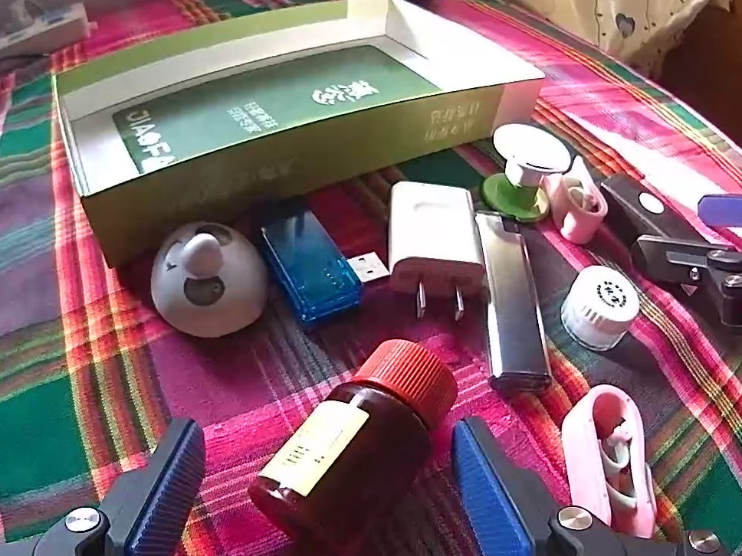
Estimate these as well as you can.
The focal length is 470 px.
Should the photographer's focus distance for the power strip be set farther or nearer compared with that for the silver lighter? farther
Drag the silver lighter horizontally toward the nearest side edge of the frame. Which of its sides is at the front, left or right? right
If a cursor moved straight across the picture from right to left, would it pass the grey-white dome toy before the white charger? no
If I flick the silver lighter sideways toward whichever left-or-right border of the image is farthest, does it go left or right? left
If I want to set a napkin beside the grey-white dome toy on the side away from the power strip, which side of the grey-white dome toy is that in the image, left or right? right
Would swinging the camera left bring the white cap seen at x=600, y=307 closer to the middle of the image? no
